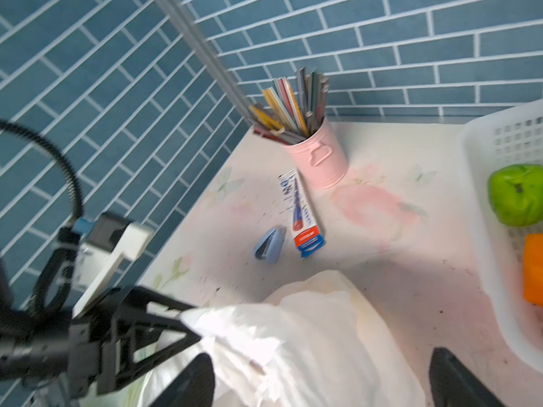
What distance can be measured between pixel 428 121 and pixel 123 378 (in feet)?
1.873

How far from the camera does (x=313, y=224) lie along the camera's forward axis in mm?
479

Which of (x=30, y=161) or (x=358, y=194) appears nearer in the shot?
(x=358, y=194)

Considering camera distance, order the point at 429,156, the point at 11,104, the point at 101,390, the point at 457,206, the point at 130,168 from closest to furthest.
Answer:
the point at 101,390 < the point at 457,206 < the point at 429,156 < the point at 11,104 < the point at 130,168

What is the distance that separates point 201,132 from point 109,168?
0.235 metres

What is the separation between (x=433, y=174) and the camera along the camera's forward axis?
0.420m

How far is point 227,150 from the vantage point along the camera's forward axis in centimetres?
87.1

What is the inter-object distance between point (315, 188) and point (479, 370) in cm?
37.0

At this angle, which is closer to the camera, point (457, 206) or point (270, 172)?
point (457, 206)

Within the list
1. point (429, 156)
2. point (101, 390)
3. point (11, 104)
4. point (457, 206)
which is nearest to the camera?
point (101, 390)

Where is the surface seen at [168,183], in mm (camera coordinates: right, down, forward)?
(-260, -49, 773)

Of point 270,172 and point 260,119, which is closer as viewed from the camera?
point 260,119

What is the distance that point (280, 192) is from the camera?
1.969 ft

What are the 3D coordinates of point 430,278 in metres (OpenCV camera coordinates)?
(0.213, 0.094, 0.343)

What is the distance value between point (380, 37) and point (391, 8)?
0.160ft

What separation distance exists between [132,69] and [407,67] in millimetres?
593

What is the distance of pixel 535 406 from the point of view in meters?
0.228

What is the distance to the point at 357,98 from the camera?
0.581m

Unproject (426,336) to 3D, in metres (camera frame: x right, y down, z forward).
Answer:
(0.187, 0.150, 0.311)

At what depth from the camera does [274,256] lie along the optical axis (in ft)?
1.657

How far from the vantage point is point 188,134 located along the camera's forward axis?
2.581 ft

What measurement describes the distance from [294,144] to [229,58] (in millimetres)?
406

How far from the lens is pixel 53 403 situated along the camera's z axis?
601 mm
